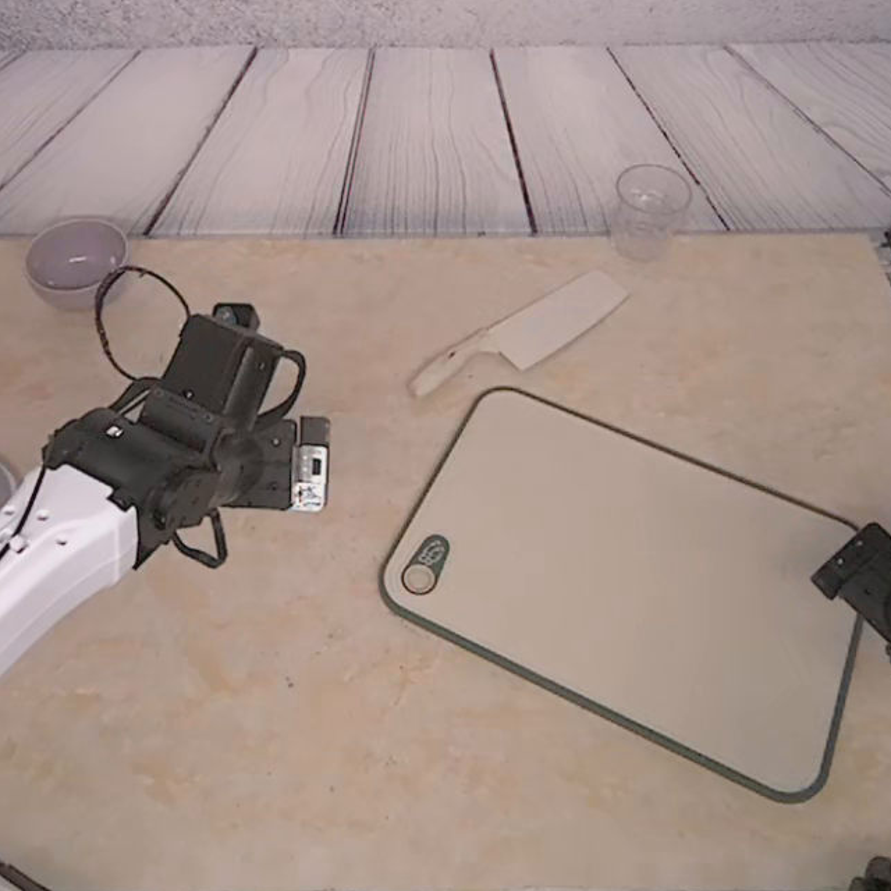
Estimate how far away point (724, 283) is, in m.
1.200
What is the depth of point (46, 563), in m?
0.521
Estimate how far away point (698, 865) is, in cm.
80.4
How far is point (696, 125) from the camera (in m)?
1.159
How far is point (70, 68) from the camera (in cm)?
110.2
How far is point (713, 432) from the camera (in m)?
1.065
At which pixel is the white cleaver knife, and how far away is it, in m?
(526, 336), 1.143 m
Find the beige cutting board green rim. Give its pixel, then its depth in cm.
(673, 597), 93.9 cm
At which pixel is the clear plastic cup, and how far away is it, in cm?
(650, 195), 122.1 cm
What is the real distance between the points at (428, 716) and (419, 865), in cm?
11.4
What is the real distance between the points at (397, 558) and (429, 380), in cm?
20.4
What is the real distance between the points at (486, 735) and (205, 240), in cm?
65.9
